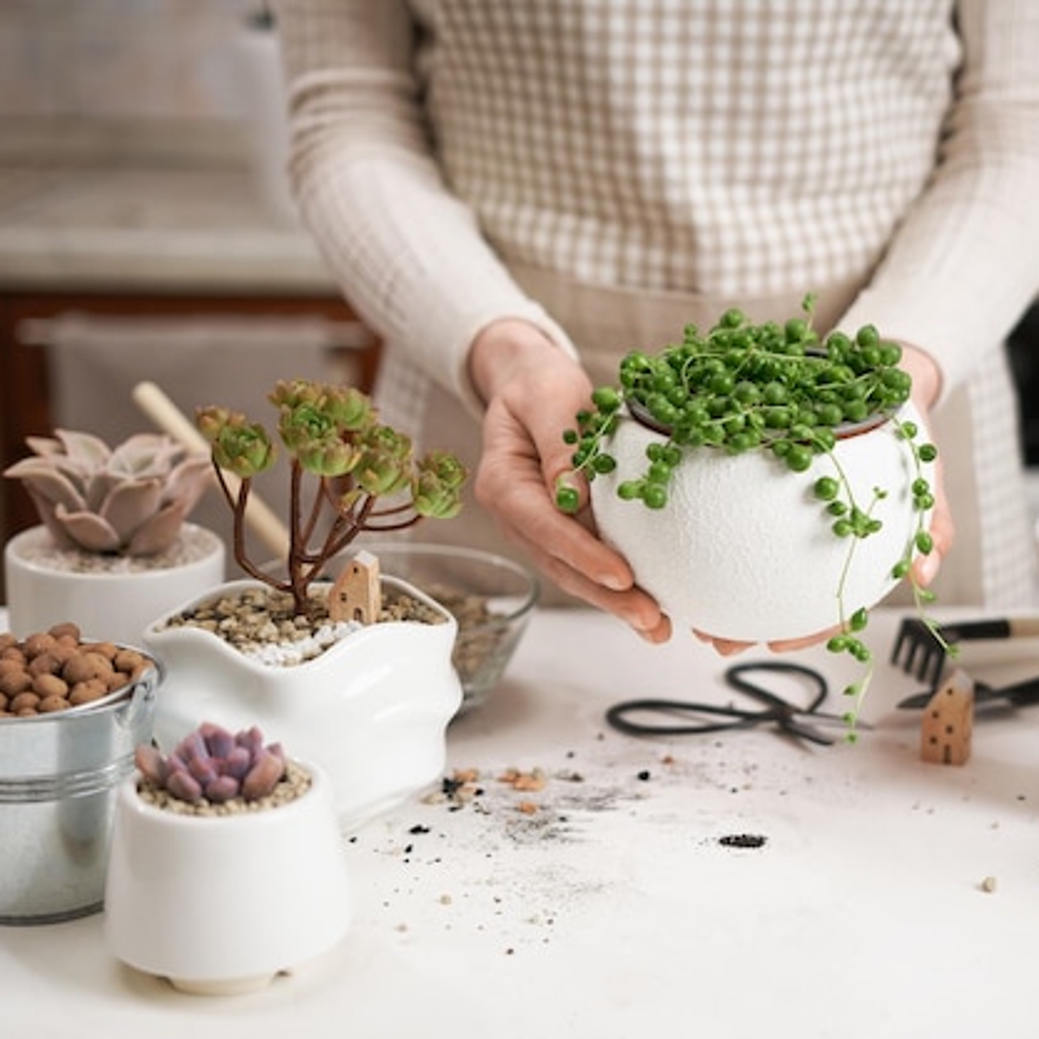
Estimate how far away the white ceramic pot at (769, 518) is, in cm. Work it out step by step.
Edges: (592, 516), (930, 522)
True size across the view ≈ 18.5 cm
Apparent size = √((930 - 592)² + (522 - 516)²) = 338 px
Focal length ≈ 1930 px
Depth = focal length · true size / apparent size = 1930 · 18.5 / 338 = 105.6 cm
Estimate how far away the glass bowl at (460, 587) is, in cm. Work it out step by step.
Edges: (374, 540), (474, 710)
True size across the view ≈ 13.7 cm
Apparent size = √((474 - 374)² + (710 - 540)²) = 197 px
Depth = focal length · true size / apparent size = 1930 · 13.7 / 197 = 134.2 cm
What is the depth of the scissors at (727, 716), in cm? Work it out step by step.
Edges: (605, 710), (848, 723)
True size across the view ≈ 16.4 cm
Apparent size = √((848 - 605)² + (723 - 710)²) = 243 px
Depth = focal length · true size / apparent size = 1930 · 16.4 / 243 = 130.3 cm
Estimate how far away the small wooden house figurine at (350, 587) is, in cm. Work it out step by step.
Edges: (361, 550), (361, 624)
True size across the view ≈ 4.3 cm
Apparent size = 624 - 550 = 74 px
Depth = focal length · true size / apparent size = 1930 · 4.3 / 74 = 112.1 cm
